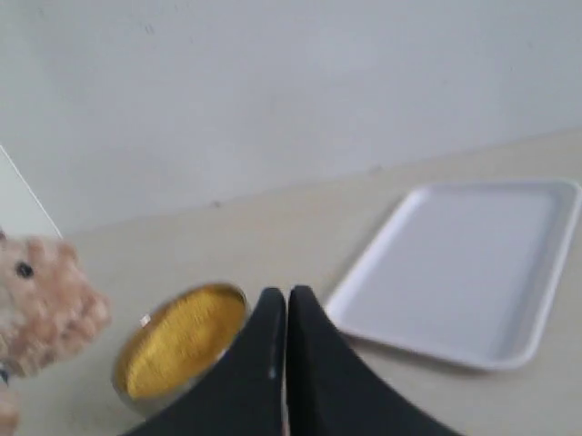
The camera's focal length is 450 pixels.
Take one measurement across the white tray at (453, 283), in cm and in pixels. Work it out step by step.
True span ≈ 19.8 cm
Edge pixels: (376, 236), (556, 284)
Span in the image = √((556 − 376)² + (284 − 236)²) = 186 px
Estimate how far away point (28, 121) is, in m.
0.887
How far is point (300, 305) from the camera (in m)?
0.103
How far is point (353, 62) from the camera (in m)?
0.626
